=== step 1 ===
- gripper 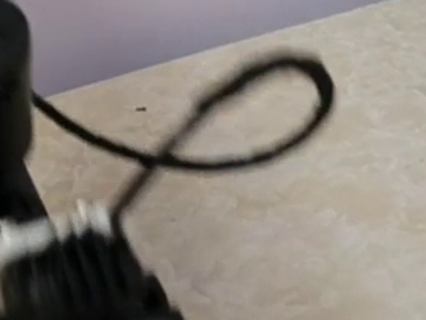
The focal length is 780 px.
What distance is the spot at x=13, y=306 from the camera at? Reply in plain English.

About 20.3 cm.

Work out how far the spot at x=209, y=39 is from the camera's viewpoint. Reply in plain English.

Somewhere near 85.8 cm.

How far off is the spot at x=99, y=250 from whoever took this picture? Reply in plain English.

Depth: 20.9 cm.

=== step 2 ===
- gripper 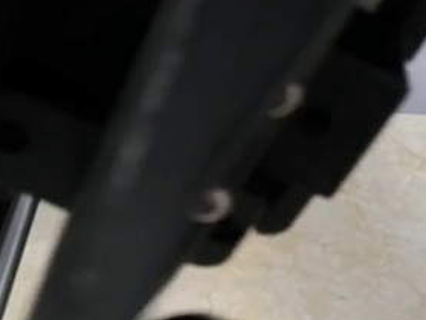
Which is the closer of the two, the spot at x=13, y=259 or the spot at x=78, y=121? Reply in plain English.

The spot at x=78, y=121, it seems.

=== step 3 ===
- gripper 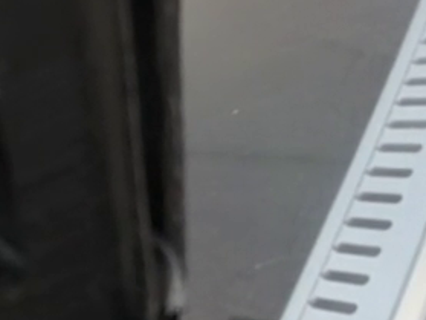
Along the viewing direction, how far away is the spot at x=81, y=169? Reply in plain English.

6.8 cm.

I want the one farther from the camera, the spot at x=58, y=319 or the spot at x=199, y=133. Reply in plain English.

Probably the spot at x=199, y=133.

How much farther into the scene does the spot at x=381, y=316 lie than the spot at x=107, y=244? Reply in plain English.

17.0 cm more distance.

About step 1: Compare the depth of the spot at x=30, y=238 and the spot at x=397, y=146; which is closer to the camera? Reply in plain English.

It's the spot at x=30, y=238.

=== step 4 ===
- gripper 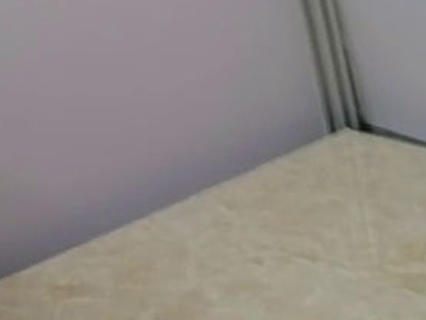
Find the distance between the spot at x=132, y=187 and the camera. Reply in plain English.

Estimated at 88.3 cm.

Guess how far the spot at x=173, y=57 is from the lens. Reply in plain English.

Looks like 88.1 cm.

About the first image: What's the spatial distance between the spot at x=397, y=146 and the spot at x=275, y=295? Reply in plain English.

approx 18.2 cm

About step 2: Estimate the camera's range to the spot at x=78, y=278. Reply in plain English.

It's 5.9 cm away.

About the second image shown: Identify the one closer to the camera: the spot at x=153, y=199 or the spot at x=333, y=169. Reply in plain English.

Pretty sure it's the spot at x=153, y=199.

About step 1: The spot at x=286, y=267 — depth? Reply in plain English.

I'd say 49.7 cm.

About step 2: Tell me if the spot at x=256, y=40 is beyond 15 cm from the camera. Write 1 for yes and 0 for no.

0

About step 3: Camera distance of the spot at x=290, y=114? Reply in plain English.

Looks like 32.6 cm.

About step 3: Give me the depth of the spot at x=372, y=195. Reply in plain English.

Approximately 27.5 cm.

